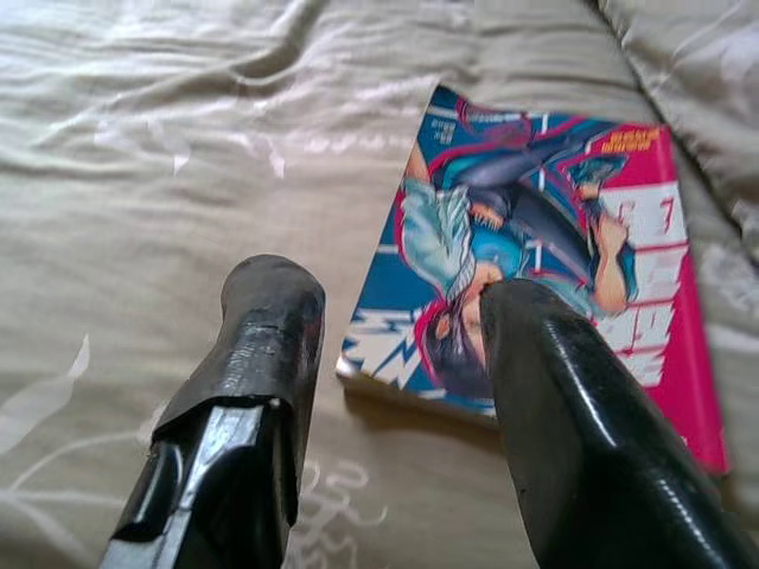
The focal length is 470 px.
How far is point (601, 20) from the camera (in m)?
0.39
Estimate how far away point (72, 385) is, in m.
0.19
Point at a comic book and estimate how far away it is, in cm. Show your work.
Location: (556, 260)
Edge pixels: (380, 237), (697, 302)
Apparent size = sqrt((697 - 380)^2 + (302 - 237)^2) = 324 px
Physical size ≈ 14.7 cm
Depth = focal length * physical size / apparent size = 470 * 14.7 / 324 = 21.3 cm
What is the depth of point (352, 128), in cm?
30.1
